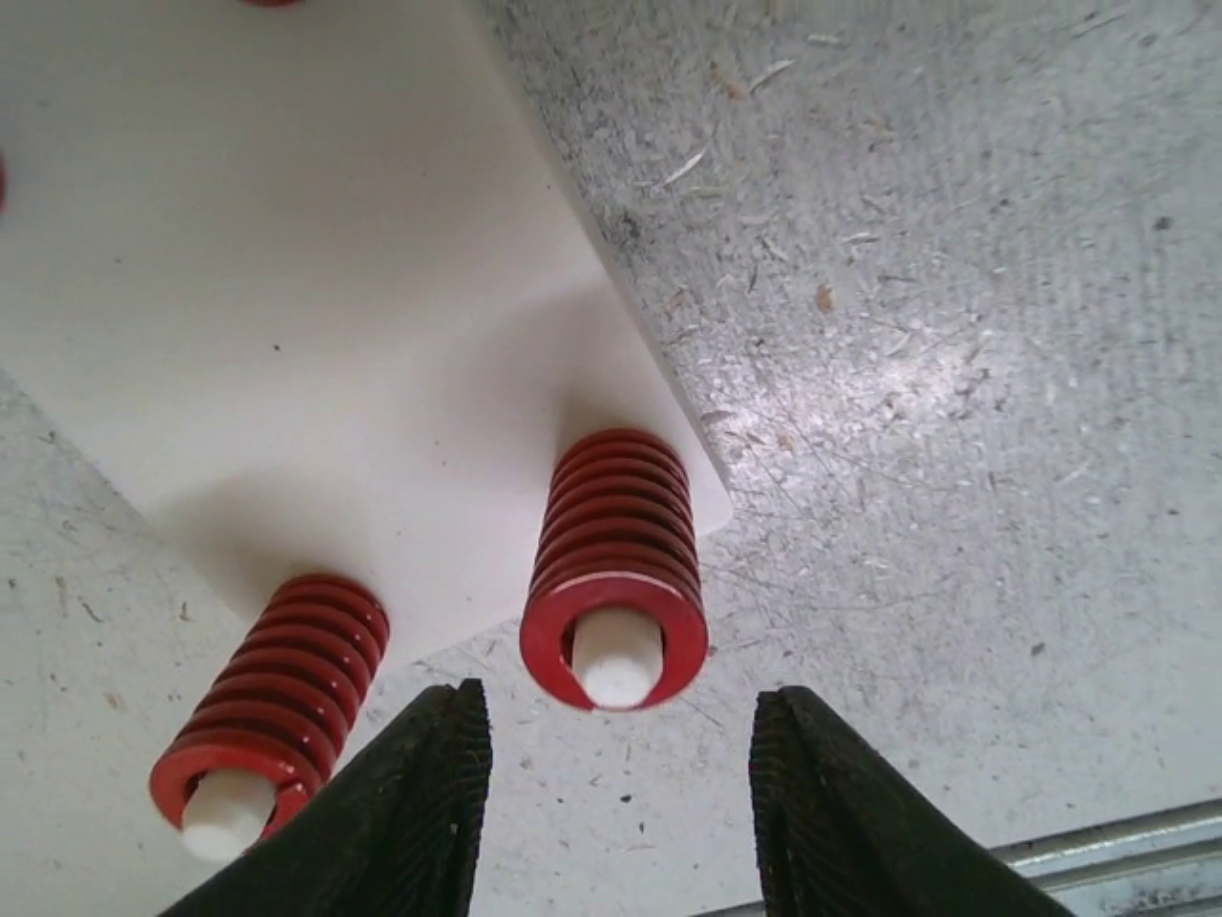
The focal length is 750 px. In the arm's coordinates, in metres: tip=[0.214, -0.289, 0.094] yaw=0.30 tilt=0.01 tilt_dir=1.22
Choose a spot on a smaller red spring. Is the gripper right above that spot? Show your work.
Smaller red spring: pixel (617, 543)
Going straight down, the gripper lands at: (628, 663)
Gap right in the picture: about -0.001 m
Gap up in the picture: about 0.010 m
Picture right, in the arm's axes = (cos(yaw), sin(yaw)) = (cos(0.30), sin(0.30)) = (0.955, 0.296)
Picture up, in the arm's axes = (-sin(yaw), cos(yaw)) = (-0.296, 0.955)
Move = gap right * picture right + gap up * picture up = -0.001 * (0.955, 0.296) + 0.010 * (-0.296, 0.955) = (-0.004, 0.009) m
Target = tip + move = (0.214, -0.289) + (-0.004, 0.009) = (0.210, -0.280) m
Length of the move = sqrt((-0.004)^2 + 0.009^2) = 0.010 m
Lined up (within 0.02 m)? 0.010 < 0.02, so yes
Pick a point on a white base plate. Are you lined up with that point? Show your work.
White base plate: pixel (312, 297)
Going straight down, the gripper lands at: (628, 663)
Gap right in the picture: about -0.061 m
Gap up in the picture: about 0.041 m
Picture right, in the arm's axes = (cos(yaw), sin(yaw)) = (cos(0.30), sin(0.30)) = (0.955, 0.296)
Picture up, in the arm's axes = (-sin(yaw), cos(yaw)) = (-0.296, 0.955)
Move = gap right * picture right + gap up * picture up = -0.061 * (0.955, 0.296) + 0.041 * (-0.296, 0.955) = (-0.070, 0.021) m
Target = tip + move = (0.214, -0.289) + (-0.070, 0.021) = (0.144, -0.268) m
Length of the move = sqrt((-0.070)^2 + 0.021^2) = 0.073 m
Lined up (within 0.02 m)? 0.073 >= 0.02, so no
